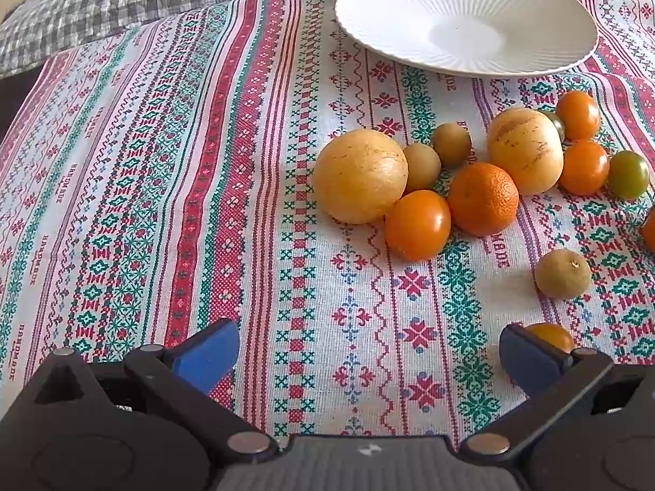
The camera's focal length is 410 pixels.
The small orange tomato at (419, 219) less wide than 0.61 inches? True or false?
False.
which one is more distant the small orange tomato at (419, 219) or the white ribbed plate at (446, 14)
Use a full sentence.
When the small orange tomato at (419, 219) and the white ribbed plate at (446, 14) are compared by camera distance, the farther is the white ribbed plate.
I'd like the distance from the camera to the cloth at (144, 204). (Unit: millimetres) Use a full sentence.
In this image, the depth of the cloth at (144, 204) is roughly 236 millimetres.
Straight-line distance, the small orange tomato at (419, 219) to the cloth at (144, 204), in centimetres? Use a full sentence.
In the real scene, the small orange tomato at (419, 219) and the cloth at (144, 204) are separated by 17.6 centimetres, point to point.
